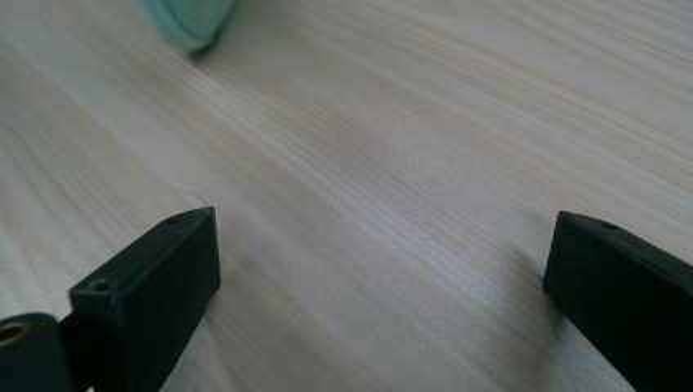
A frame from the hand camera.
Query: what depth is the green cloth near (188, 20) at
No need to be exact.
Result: About 13 cm.
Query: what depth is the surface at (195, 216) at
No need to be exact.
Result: About 8 cm.
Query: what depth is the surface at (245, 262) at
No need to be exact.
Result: About 10 cm.
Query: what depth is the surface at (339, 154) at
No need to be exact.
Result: About 12 cm.
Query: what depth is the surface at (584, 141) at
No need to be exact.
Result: About 12 cm.
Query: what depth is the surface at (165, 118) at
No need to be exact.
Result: About 13 cm.
